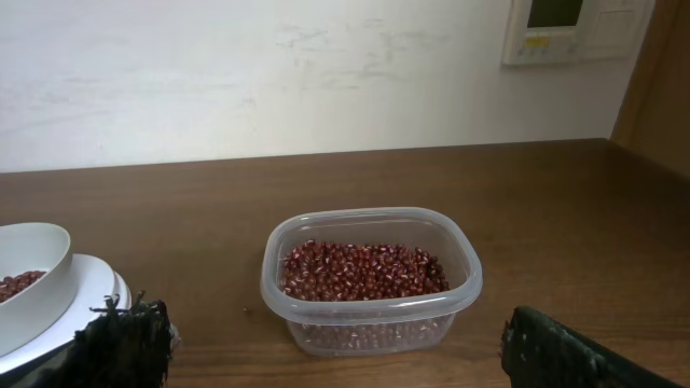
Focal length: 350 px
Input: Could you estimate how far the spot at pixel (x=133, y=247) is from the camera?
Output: Approx. 405 millimetres.
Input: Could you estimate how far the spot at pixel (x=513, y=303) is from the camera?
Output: Approx. 316 millimetres.
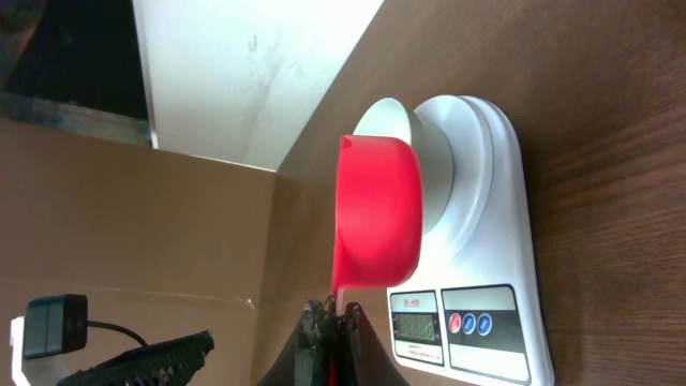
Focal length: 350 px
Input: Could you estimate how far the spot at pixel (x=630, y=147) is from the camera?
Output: Approx. 182 millimetres.
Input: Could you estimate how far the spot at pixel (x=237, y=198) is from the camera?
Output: Approx. 1056 millimetres.
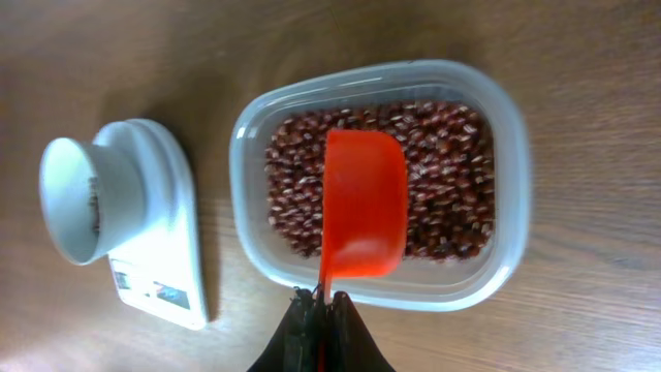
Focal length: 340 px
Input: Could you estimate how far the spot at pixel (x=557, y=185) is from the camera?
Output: Approx. 188 millimetres.
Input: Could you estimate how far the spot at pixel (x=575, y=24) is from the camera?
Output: Approx. 176 millimetres.
